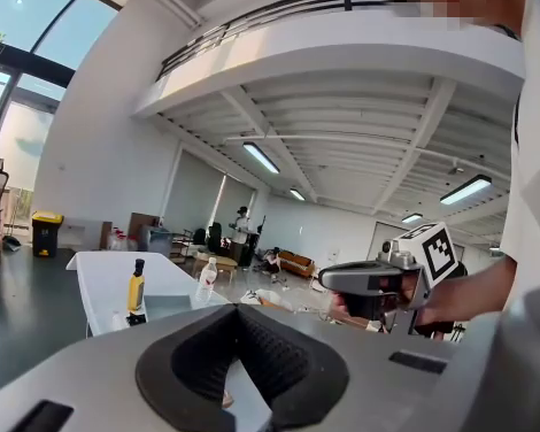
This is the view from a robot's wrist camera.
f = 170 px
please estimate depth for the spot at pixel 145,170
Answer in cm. about 262.8 cm
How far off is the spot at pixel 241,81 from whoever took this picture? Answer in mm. about 1313 mm
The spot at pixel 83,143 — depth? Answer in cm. about 156.3 cm
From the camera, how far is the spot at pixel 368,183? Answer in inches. about 135.8 in
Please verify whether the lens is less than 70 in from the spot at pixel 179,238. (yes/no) no
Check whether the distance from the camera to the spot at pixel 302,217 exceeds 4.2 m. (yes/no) yes
